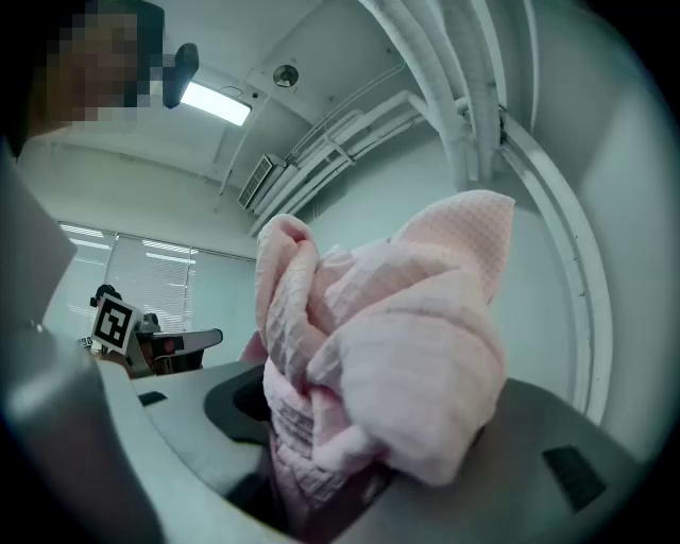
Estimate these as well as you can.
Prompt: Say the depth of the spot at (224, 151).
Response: around 1.67 m

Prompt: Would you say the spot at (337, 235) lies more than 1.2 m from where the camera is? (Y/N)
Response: Y

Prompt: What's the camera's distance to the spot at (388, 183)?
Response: around 1.42 m

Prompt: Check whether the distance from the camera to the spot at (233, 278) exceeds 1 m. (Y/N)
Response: Y

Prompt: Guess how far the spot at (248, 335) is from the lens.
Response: around 1.98 m

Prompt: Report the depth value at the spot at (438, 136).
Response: around 1.08 m

